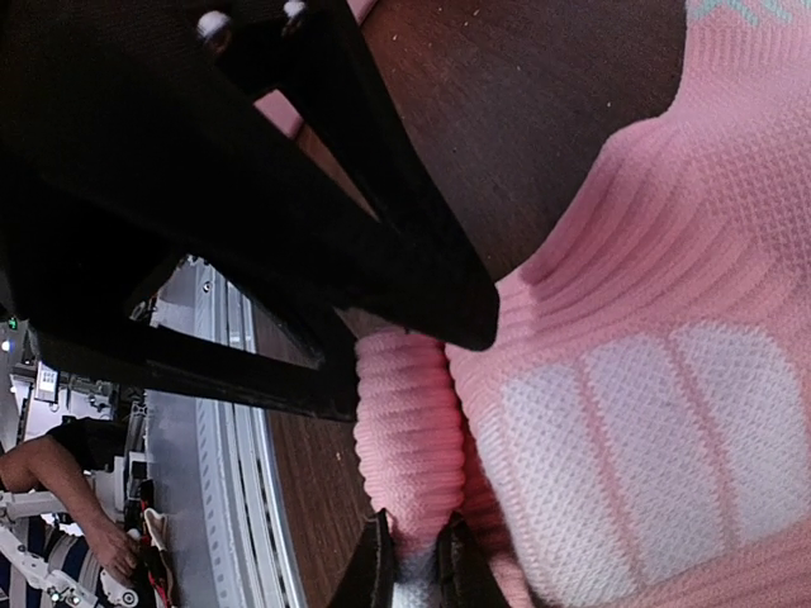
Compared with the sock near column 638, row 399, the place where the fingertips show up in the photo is lower.
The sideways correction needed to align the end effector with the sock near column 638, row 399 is 3.4 centimeters right.
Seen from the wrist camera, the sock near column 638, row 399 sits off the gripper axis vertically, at 4.9 centimeters up.
